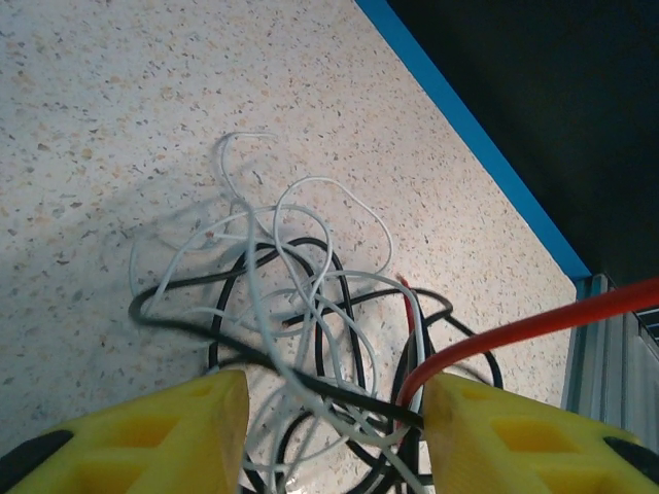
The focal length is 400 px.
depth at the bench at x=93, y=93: 16.4 cm
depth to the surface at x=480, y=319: 26.2 cm
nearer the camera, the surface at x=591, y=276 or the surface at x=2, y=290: the surface at x=2, y=290
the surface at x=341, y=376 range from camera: 17.6 cm
